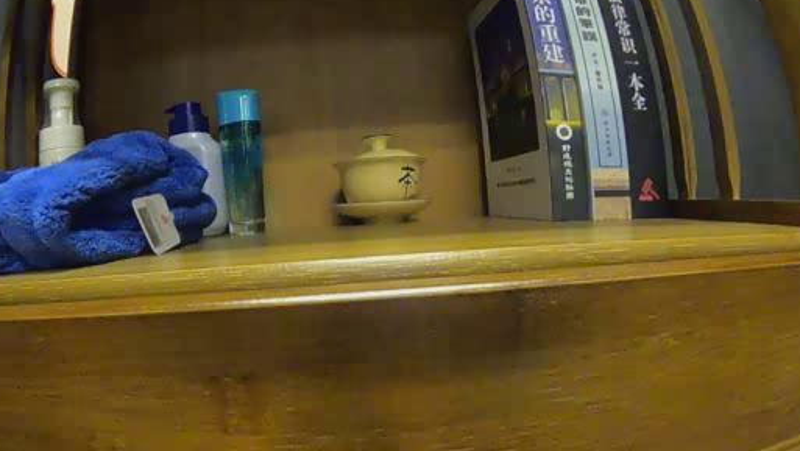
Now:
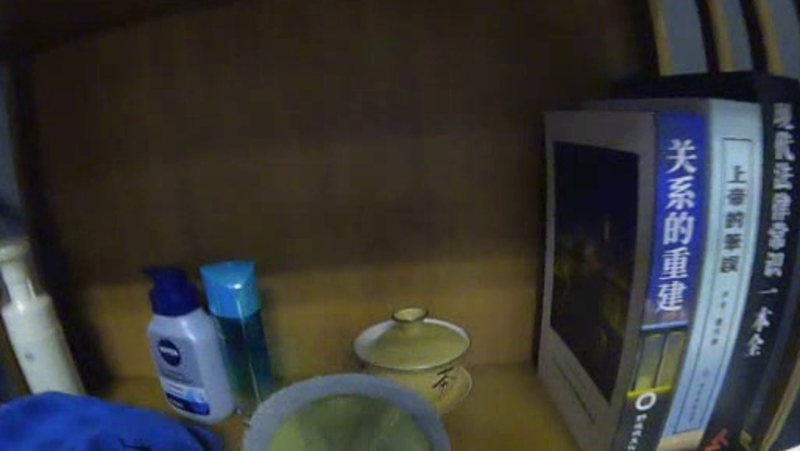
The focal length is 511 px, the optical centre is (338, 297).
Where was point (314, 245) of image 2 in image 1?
[299, 114]
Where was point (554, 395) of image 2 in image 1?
[503, 211]
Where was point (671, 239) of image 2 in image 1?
[541, 19]
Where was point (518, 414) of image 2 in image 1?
[473, 218]
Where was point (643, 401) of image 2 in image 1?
[562, 132]
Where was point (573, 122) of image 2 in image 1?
[480, 8]
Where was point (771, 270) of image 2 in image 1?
[627, 48]
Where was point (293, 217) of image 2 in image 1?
[284, 93]
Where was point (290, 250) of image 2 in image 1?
[283, 117]
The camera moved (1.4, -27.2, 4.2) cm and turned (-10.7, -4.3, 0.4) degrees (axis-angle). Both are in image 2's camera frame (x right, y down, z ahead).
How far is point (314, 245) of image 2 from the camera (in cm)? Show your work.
In image 1: (299, 114)
Lens distortion: too large to triangulate
Depth by eye: about 43.4 cm
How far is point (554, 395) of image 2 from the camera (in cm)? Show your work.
In image 1: (503, 211)
Lens distortion: too large to triangulate
Depth by eye: about 38.8 cm
